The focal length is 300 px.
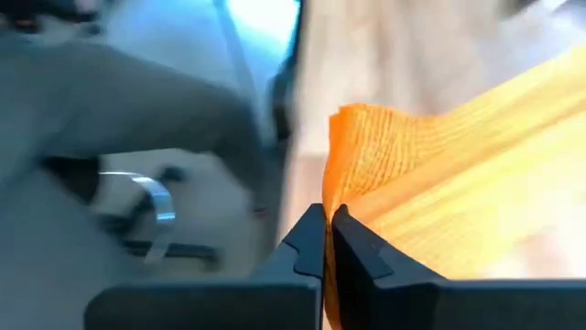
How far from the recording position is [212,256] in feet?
3.305

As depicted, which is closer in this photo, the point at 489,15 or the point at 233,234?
the point at 489,15

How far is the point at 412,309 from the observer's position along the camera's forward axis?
0.138 feet

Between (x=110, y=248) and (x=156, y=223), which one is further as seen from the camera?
(x=156, y=223)

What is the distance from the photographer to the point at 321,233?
81mm

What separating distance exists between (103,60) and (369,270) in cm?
60.4

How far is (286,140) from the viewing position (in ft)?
1.097

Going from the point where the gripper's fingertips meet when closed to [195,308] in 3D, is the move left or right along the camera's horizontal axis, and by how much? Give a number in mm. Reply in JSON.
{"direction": "left", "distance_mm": 23}

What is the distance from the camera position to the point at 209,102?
59.3cm

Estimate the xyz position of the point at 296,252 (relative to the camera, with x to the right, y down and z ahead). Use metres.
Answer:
(0.000, 0.020, 0.070)

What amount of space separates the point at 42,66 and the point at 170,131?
214 millimetres

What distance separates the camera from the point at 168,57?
62.15 inches

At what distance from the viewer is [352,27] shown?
449 millimetres

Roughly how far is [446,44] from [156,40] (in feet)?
5.570

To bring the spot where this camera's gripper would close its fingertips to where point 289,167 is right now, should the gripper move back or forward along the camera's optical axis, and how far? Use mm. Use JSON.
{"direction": "forward", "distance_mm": 207}

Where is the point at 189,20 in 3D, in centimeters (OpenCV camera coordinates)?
(-65.2, -86.9, 175.9)

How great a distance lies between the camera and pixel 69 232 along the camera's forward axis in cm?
40.5

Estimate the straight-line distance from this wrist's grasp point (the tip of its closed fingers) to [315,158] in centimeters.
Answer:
21.3

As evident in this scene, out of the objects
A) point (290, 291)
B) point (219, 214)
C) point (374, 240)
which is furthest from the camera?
point (219, 214)

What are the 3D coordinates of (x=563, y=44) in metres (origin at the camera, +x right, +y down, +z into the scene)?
(0.370, -0.170, 0.410)

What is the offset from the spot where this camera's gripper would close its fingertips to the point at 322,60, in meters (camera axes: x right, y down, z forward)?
(0.023, -0.165, 0.300)

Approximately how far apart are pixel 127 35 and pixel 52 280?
69.43 inches

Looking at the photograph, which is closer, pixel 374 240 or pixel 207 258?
pixel 374 240

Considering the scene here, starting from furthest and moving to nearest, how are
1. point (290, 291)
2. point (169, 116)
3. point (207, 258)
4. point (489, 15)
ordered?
point (207, 258) > point (169, 116) > point (489, 15) > point (290, 291)

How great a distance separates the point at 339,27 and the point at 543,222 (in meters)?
0.358

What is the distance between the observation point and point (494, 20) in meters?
0.446

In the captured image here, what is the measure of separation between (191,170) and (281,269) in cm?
122.9
